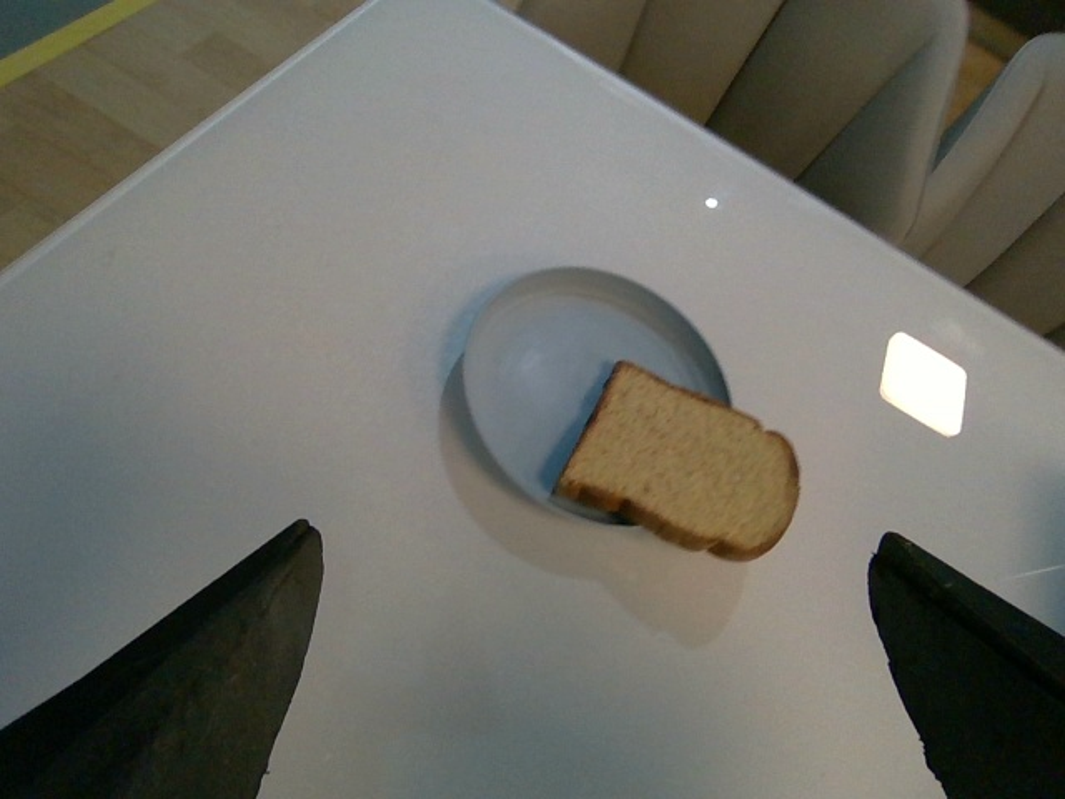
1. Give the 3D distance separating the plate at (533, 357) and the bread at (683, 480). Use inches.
The actual distance between the plate at (533, 357) and the bread at (683, 480) is close to 5.3in.
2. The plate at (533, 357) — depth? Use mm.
The plate at (533, 357) is at a depth of 471mm.
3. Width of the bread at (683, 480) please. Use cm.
The bread at (683, 480) has a width of 14.2cm.
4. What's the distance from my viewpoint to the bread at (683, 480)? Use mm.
The range from the camera to the bread at (683, 480) is 420mm.
